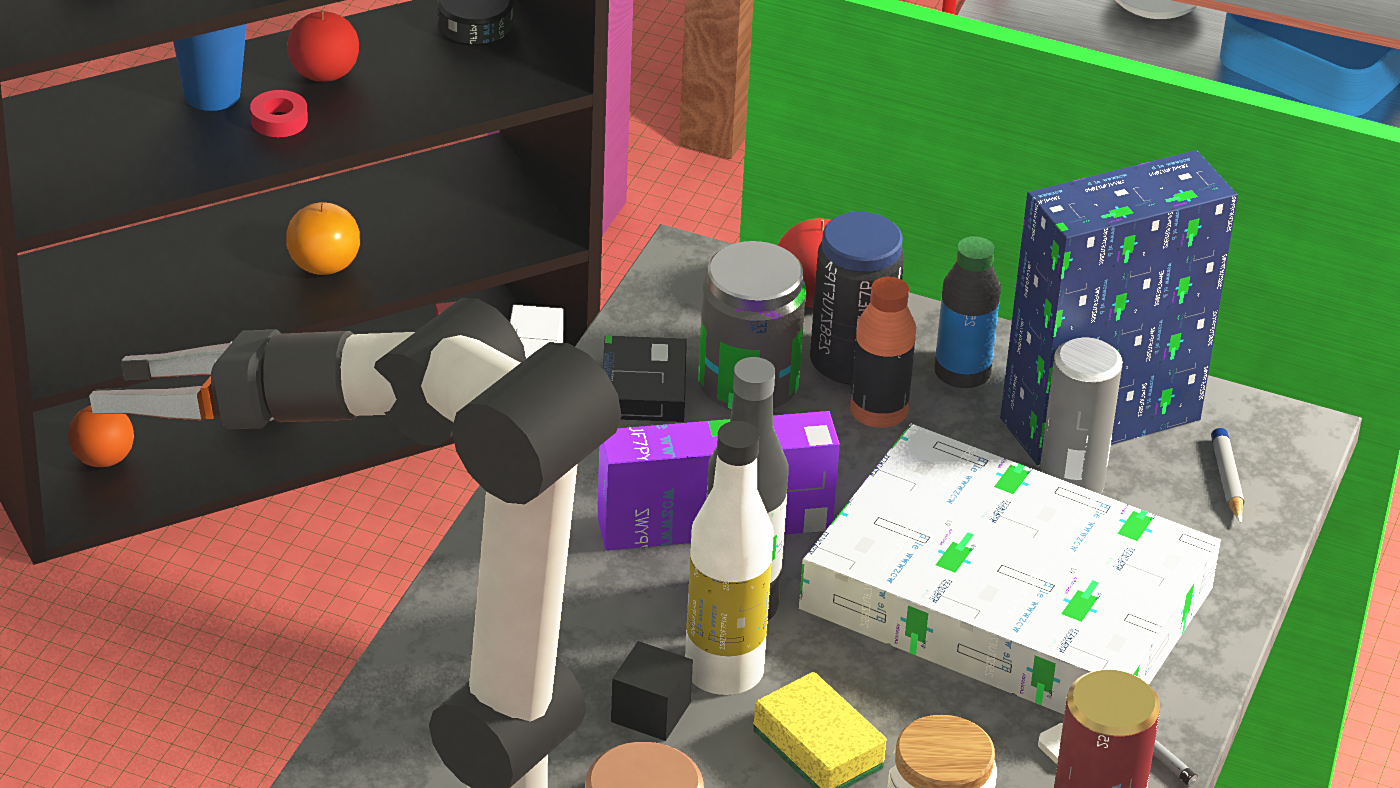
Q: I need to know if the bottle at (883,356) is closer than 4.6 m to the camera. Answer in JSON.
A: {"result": true}
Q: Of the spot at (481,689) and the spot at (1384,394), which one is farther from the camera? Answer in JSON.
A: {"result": "spot at (1384,394)"}
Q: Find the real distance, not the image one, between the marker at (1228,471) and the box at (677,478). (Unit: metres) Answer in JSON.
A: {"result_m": 0.46}
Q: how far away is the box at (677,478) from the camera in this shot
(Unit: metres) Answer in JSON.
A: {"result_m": 2.86}
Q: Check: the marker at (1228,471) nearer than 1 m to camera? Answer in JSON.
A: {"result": false}
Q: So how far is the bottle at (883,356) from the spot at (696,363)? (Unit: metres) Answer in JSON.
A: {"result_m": 0.18}
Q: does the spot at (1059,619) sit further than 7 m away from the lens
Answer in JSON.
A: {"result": false}
